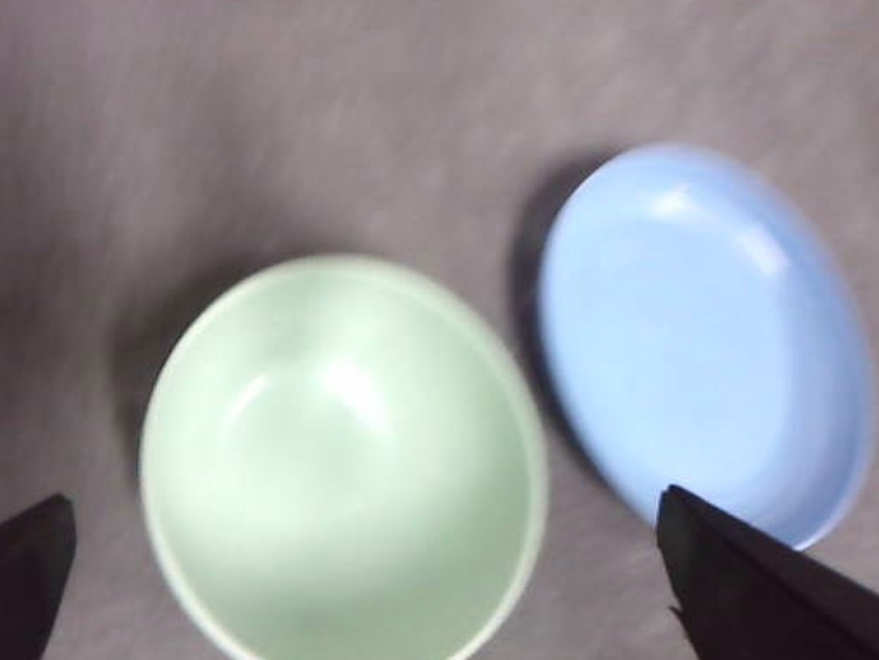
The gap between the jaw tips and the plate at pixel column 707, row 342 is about 32.5 cm.
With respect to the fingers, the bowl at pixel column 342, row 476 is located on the left.
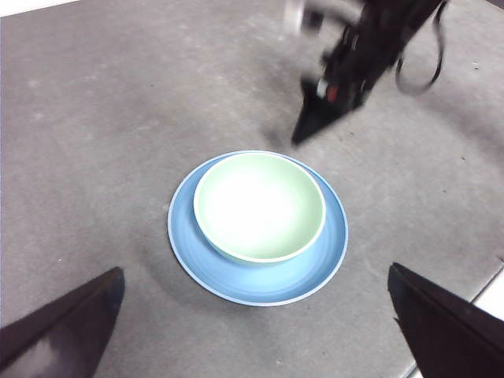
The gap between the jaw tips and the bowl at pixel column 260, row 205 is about 31.2 cm.
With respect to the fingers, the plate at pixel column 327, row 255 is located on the right.
